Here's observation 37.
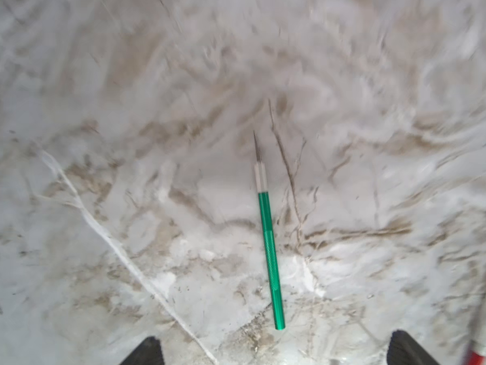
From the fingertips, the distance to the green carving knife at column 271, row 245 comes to eleven centimetres.
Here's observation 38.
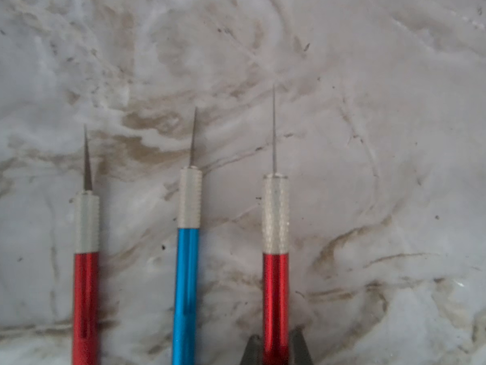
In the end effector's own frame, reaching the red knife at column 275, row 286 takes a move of zero centimetres right, two centimetres up and one centimetre forward.
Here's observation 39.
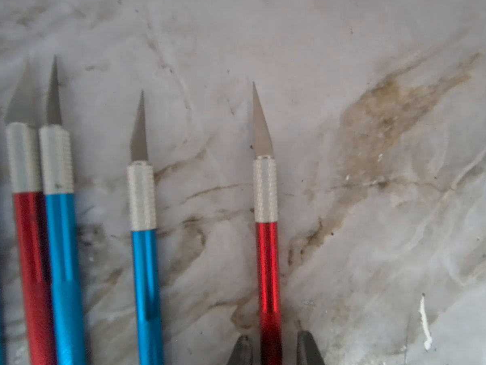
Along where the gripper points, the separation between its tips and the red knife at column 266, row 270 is one centimetre.
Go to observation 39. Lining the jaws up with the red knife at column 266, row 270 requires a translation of zero centimetres left and two centimetres up.
